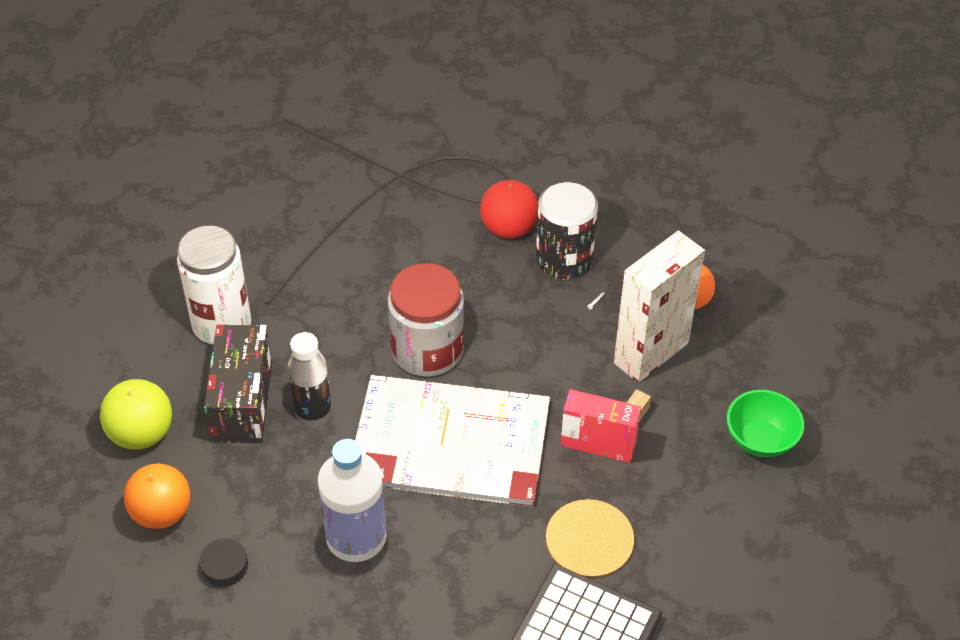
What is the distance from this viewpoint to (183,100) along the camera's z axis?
2168 mm

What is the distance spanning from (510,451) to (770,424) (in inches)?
12.32

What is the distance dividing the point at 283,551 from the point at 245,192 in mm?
560

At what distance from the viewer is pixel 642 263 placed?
1748 mm

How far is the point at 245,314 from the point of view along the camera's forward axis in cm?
187.7

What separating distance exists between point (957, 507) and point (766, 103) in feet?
2.24

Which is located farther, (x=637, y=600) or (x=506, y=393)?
(x=506, y=393)

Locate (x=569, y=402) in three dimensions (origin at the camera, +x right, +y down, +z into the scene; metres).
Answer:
(0.102, 0.094, 1.749)

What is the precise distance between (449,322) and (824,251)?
0.53m

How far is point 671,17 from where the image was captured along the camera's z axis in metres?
2.29

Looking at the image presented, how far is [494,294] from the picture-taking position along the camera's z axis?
6.386 ft

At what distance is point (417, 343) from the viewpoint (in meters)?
1.81

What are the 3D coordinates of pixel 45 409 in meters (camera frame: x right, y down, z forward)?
(-0.519, 0.107, 1.830)

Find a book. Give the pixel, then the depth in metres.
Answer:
(454, 439), 1.791 metres

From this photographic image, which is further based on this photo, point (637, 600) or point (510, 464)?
point (510, 464)

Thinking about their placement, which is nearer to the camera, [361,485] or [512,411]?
[361,485]

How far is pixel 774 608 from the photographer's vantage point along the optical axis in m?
1.67

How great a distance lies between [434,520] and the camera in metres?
1.74
